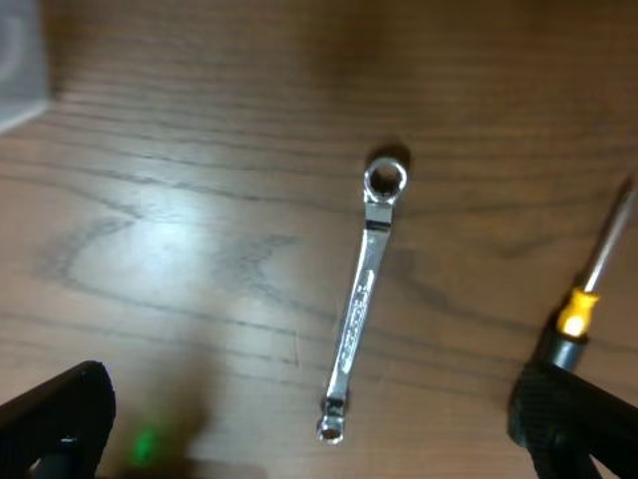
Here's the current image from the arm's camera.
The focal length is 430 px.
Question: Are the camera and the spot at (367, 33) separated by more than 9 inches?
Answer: no

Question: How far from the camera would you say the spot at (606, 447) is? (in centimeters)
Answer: Depth: 7.0 centimeters.

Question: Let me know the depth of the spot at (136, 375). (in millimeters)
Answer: Depth: 242 millimeters.

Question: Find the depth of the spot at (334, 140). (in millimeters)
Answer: It's 184 millimeters away.

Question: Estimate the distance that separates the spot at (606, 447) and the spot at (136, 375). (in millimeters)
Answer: approx 233 millimeters

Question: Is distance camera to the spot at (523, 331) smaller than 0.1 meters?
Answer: no

